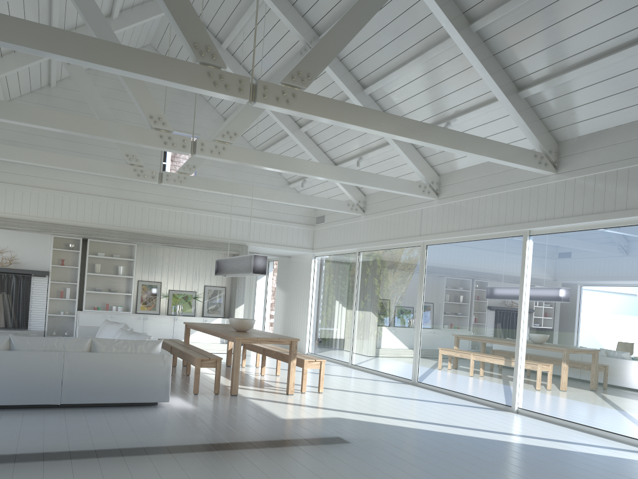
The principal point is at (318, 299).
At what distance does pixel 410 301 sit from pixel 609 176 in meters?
3.96

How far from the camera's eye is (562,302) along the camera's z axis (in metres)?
6.74

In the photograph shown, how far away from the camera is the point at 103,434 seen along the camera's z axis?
4760 mm

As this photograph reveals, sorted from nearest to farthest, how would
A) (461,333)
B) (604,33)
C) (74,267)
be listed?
(604,33) < (461,333) < (74,267)

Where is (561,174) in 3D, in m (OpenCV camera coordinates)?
(2.99, -1.54, 6.79)

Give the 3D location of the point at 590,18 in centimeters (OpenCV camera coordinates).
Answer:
(265, -274, 534)

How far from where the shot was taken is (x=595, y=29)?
5.41 meters

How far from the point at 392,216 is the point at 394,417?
4.76 m

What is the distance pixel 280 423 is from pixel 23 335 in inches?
267

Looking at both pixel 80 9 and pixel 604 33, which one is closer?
pixel 604 33

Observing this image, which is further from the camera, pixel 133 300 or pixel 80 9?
pixel 133 300

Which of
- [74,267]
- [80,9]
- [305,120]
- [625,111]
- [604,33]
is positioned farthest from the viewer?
[74,267]

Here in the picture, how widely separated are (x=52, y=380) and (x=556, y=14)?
20.6ft

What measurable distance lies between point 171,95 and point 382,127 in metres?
7.34

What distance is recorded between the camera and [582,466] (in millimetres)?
4820

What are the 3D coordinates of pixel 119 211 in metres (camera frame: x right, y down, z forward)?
(-4.04, -1.78, 11.12)

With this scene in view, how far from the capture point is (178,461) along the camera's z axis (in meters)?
4.14

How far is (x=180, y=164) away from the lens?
15038mm

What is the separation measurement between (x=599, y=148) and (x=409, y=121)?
7.63 ft

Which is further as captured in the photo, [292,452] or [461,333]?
[461,333]

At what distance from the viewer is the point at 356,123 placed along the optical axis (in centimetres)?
557

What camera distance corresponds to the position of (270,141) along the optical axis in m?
11.6

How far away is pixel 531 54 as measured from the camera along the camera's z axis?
19.9 ft
